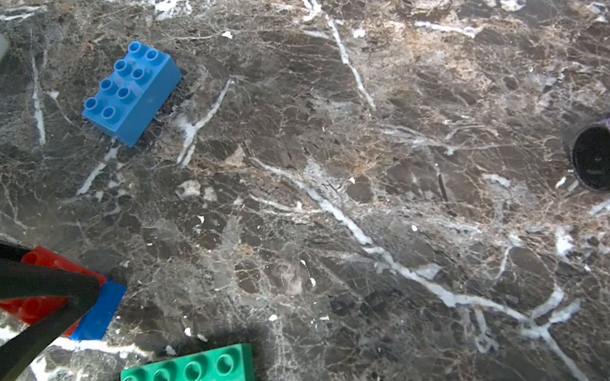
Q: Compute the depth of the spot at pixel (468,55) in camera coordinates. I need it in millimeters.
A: 233
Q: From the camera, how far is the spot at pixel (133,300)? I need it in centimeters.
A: 19.0
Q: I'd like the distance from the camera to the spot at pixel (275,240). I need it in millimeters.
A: 196
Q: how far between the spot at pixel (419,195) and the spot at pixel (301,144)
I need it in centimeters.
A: 8.2
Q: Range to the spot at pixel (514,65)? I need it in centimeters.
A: 22.6
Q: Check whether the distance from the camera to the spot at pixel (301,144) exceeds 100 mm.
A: yes
